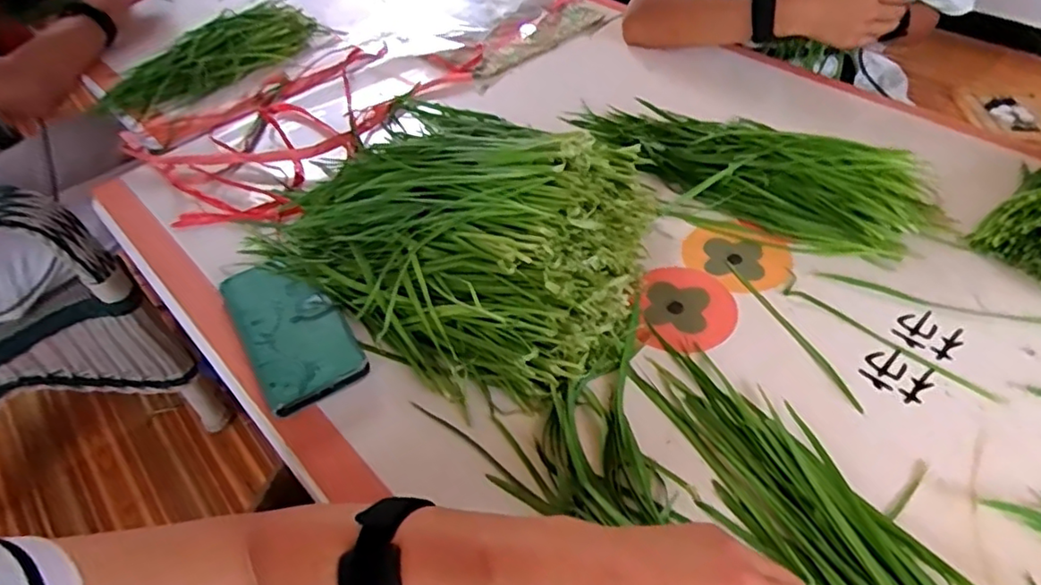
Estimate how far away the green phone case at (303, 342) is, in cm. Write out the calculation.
Edge pixels: (250, 267), (318, 401)
True span ~ 12.5 cm
Span in the image = sqrt((318 - 250)**2 + (401 - 267)**2) = 150 px
Focal length ~ 610 px
Distance = focal length * true span / span in the image = 610 * 12.5 / 150 = 50.8 cm
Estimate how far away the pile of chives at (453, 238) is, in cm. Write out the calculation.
Edge pixels: (246, 249), (643, 249)
True span ~ 35.0 cm
Span in the image = 643 - 246 = 397 px
Distance = focal length * true span / span in the image = 610 * 35.0 / 397 = 53.8 cm
